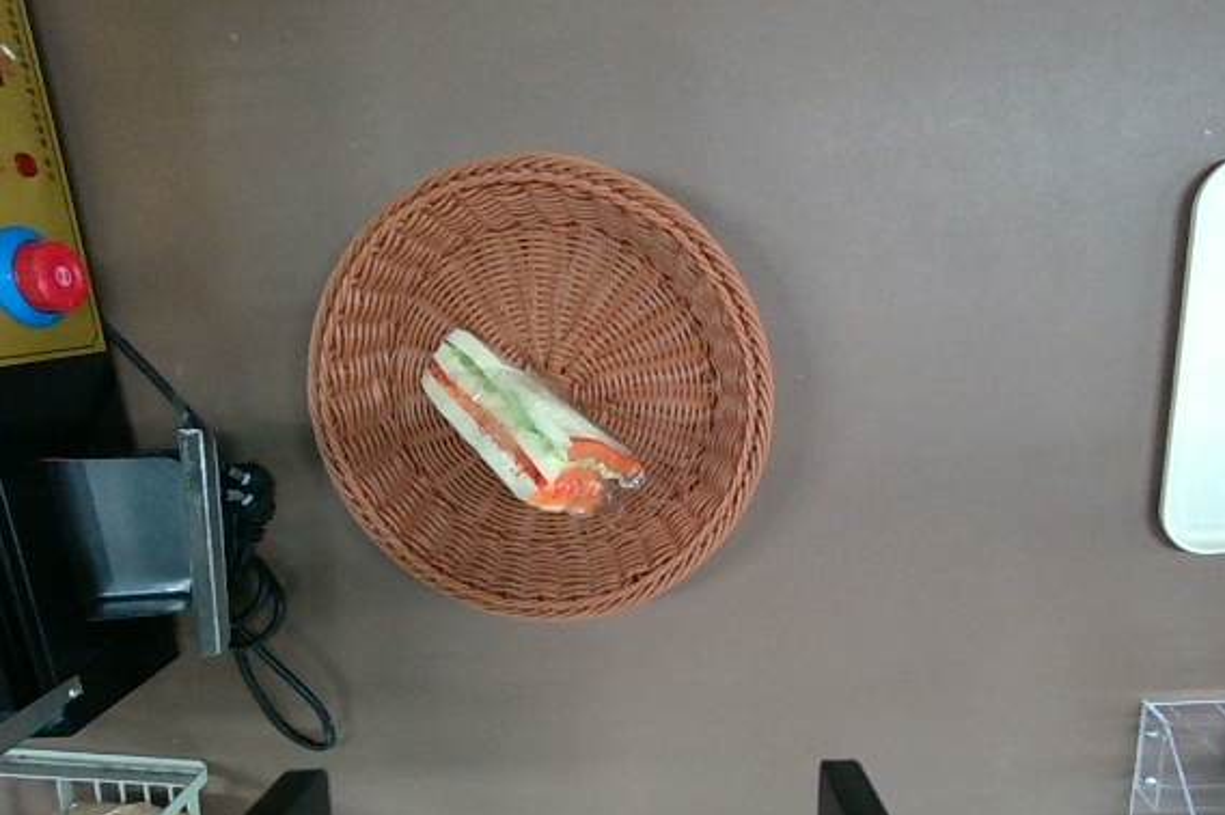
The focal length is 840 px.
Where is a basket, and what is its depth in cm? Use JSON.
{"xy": [557, 257], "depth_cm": 53.9}
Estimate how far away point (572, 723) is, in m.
0.64
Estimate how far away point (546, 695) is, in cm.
63.9
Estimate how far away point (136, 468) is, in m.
0.54
